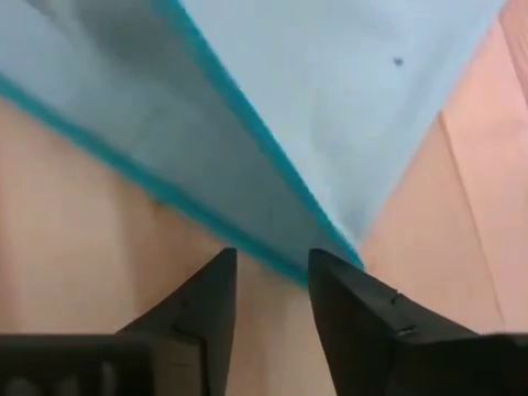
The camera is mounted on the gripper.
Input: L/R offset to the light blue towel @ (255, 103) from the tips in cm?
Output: left: 0.5 cm
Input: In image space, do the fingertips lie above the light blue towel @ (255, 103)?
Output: nope
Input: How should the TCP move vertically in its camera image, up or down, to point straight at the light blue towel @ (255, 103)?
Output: up
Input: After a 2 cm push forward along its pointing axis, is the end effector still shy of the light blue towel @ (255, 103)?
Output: yep
